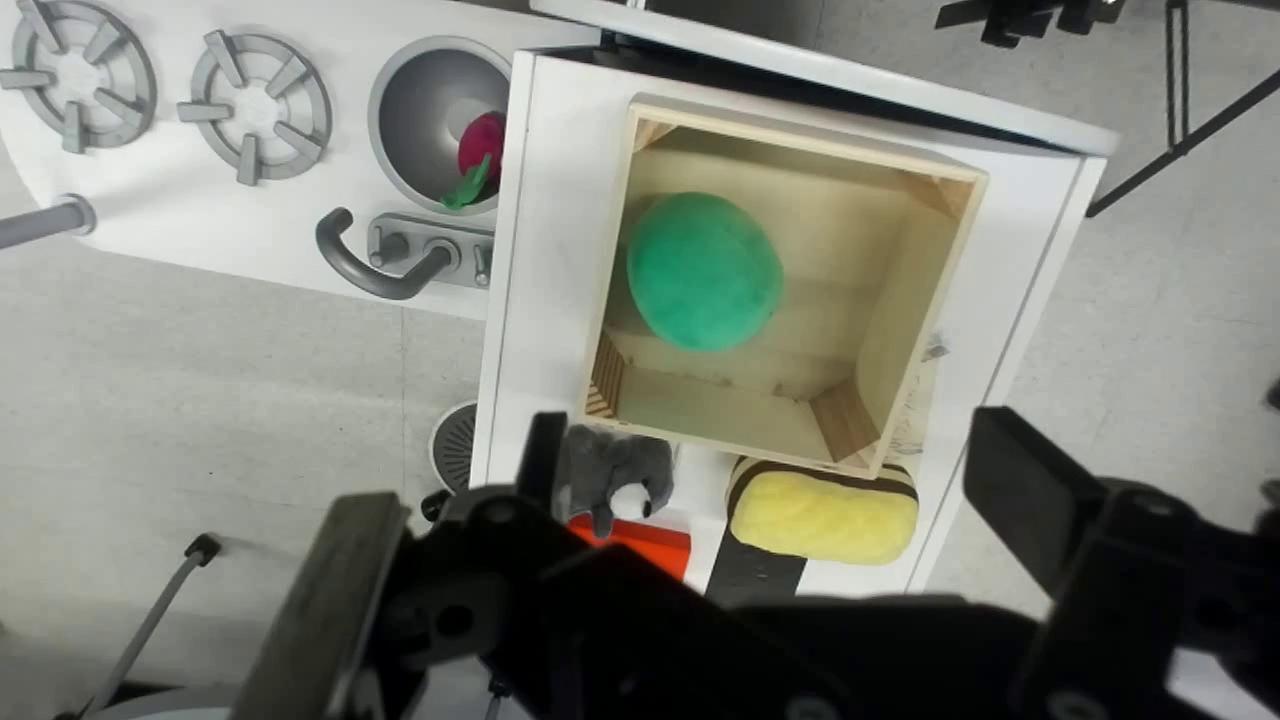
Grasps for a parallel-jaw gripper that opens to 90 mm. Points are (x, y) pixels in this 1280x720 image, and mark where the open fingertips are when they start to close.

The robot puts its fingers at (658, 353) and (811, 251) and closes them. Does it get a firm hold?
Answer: Yes

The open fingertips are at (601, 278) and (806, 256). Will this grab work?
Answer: No

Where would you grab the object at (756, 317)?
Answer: [[677, 168], [728, 356]]

